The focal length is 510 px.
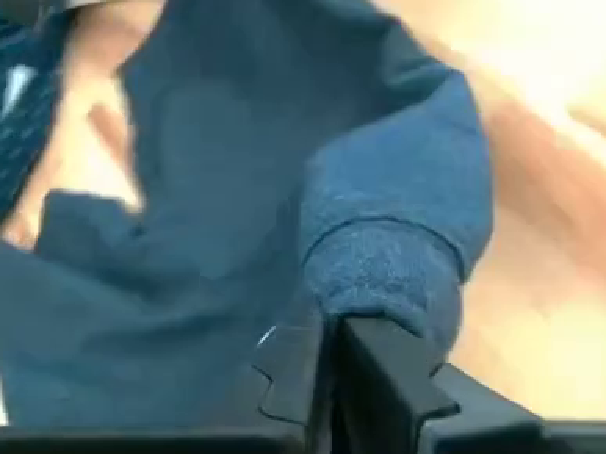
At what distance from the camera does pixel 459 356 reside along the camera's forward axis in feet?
0.680

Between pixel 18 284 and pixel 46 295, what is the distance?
0.106ft

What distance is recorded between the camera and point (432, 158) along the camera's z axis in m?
0.157

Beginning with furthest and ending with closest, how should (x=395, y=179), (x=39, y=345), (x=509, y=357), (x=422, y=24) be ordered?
1. (x=39, y=345)
2. (x=422, y=24)
3. (x=509, y=357)
4. (x=395, y=179)

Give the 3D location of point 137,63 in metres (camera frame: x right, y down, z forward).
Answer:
(-0.115, -0.113, 0.348)

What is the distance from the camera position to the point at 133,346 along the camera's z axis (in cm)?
28.6

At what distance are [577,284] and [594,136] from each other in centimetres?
6.0

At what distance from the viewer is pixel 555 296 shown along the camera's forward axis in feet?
0.645

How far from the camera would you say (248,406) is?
0.203 ft

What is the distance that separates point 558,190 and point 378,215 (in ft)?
0.378

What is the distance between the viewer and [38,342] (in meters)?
0.320

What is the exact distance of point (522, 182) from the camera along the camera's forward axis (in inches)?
8.45

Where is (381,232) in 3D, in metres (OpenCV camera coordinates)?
(0.018, 0.001, 0.120)

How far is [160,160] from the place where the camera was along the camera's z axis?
12.49 inches

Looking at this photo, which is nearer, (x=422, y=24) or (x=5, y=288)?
(x=422, y=24)

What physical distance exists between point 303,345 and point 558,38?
8.16 inches

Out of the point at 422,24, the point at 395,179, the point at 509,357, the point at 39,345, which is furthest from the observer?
the point at 39,345

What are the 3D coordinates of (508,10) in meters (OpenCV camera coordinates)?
(0.094, -0.100, 0.240)

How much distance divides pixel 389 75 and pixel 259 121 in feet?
0.272

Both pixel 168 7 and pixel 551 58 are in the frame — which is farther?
pixel 168 7

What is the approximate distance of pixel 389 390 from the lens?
2.75 inches

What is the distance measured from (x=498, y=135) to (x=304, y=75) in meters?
0.103
